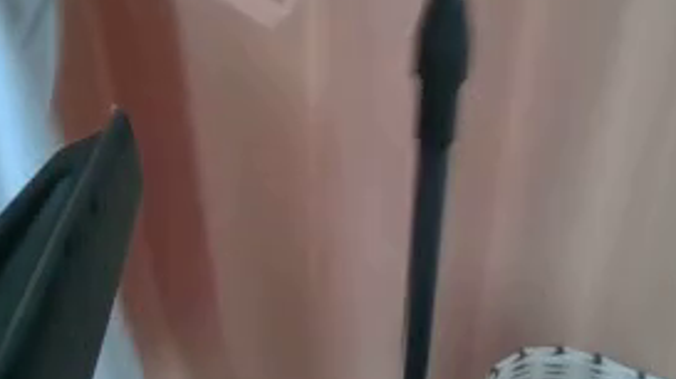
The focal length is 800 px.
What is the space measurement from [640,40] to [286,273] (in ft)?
1.414

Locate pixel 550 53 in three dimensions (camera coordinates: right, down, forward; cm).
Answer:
(20.2, -12.8, 75.0)

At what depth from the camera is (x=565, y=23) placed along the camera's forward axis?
28.77 inches

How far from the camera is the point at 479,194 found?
84.4 cm

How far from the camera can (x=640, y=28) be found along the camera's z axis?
0.740 metres

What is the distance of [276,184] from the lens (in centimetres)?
79.4

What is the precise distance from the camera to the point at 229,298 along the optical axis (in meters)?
0.880

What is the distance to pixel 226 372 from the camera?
962mm

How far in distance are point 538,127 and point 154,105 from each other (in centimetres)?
37.2

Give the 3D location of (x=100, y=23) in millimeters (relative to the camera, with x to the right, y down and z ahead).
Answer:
(-193, -135, 667)

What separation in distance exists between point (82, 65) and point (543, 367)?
0.493 metres

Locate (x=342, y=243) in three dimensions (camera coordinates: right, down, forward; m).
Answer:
(0.007, 0.059, 0.858)

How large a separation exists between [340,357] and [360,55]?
0.412 meters

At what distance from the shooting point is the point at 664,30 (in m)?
0.743

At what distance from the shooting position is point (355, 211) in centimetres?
83.0

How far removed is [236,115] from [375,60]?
0.135 metres

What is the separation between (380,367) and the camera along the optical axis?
0.995m

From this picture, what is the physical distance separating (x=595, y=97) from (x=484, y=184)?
0.143 metres
